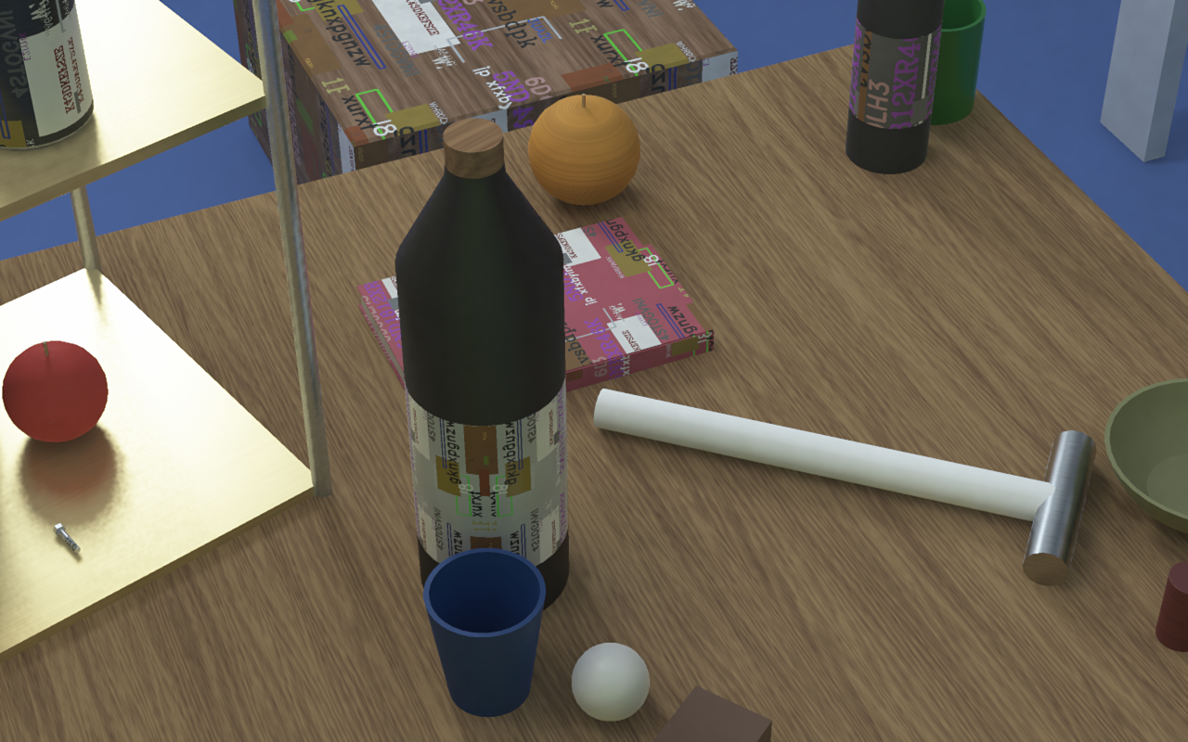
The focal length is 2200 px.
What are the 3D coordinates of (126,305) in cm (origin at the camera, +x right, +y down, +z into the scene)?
(-31.4, -4.4, 147.5)

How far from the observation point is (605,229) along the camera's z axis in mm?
1520

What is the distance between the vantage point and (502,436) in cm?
116.9

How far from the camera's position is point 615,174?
5.028 ft

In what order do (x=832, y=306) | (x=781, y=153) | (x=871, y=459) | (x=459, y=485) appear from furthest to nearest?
(x=781, y=153), (x=832, y=306), (x=871, y=459), (x=459, y=485)

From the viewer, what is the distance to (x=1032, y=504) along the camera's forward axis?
1.309 m

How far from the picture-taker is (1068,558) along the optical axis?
1274 millimetres

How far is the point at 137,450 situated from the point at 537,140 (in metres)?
0.365

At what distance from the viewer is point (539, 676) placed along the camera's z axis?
1.235 meters

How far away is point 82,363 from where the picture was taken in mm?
1347

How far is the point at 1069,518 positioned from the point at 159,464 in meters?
0.553

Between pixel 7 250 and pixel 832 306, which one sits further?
pixel 7 250

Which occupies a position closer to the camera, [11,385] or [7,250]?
[11,385]

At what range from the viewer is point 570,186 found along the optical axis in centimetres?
153.2

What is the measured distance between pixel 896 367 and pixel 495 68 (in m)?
1.417

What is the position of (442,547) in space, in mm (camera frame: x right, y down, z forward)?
(-85, 99, 1235)

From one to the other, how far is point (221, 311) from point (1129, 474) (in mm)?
604
